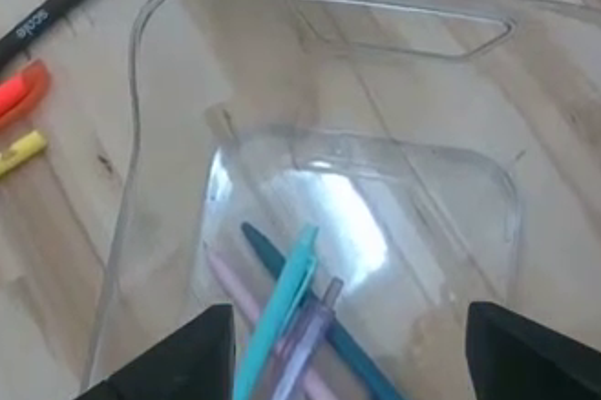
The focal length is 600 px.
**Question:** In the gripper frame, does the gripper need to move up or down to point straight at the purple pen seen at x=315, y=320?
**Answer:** Down.

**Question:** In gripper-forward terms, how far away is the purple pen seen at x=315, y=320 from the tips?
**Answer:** Approx. 12.8 cm.

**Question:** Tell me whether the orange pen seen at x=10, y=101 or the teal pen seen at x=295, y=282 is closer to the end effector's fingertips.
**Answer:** The teal pen.

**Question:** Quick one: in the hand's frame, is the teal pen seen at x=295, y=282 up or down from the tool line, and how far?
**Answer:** Down 5.6 cm.

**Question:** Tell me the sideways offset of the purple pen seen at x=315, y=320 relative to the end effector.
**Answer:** Left 0.2 cm.

